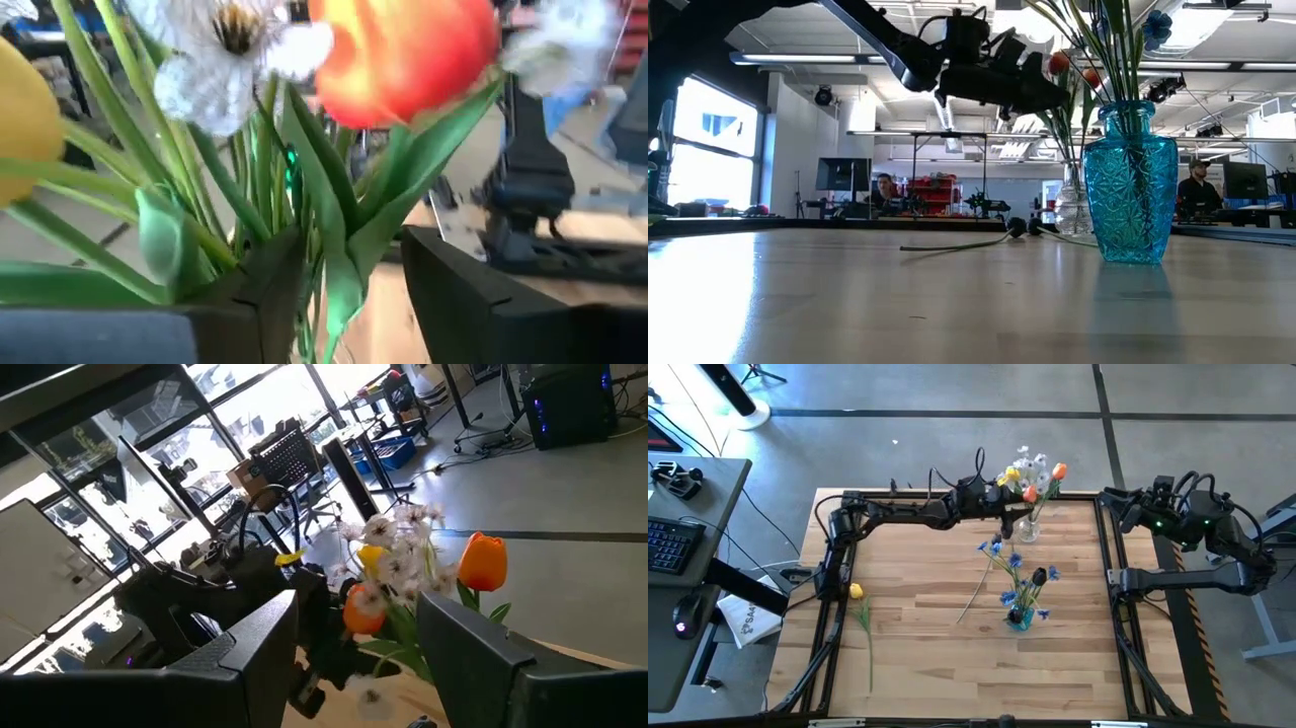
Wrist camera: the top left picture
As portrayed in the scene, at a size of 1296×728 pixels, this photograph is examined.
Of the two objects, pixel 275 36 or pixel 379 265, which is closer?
pixel 275 36

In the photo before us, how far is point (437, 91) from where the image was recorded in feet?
0.24

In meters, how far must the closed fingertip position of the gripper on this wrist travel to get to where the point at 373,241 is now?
0.007

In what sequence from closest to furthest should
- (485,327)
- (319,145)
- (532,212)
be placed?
(485,327), (319,145), (532,212)

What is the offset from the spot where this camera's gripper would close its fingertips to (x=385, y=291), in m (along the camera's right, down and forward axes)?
(0.062, 0.110, 0.290)

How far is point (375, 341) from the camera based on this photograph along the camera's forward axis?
337 mm

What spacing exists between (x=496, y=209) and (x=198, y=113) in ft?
1.34

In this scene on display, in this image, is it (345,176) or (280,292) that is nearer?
(280,292)

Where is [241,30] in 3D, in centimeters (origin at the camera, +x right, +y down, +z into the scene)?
(-2.0, -3.7, 7.8)

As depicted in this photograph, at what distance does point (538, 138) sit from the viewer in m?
0.39

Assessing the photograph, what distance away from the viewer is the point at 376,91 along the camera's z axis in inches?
2.96

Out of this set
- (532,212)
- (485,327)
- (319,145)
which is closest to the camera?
(485,327)

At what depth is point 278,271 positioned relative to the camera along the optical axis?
0.07m

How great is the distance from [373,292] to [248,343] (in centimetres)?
37.1

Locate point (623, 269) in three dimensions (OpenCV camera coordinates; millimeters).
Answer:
(368, 105, 402)

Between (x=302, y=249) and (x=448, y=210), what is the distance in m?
0.46

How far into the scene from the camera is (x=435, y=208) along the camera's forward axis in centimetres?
52.1

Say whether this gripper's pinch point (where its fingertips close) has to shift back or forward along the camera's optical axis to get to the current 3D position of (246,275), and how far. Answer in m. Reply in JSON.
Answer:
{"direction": "back", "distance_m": 0.041}

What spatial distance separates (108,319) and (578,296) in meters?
0.49

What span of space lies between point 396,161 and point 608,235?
52.2cm

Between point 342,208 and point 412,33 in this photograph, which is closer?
point 412,33

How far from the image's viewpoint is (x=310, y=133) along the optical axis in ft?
0.31

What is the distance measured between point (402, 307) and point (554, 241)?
224 millimetres

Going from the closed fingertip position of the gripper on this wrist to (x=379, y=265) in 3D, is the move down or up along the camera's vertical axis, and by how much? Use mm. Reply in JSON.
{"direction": "down", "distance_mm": 89}

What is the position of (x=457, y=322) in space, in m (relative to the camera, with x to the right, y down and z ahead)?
(0.028, 0.030, 0.070)

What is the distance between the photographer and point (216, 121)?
0.262 ft

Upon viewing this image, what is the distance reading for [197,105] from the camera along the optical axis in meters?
0.08
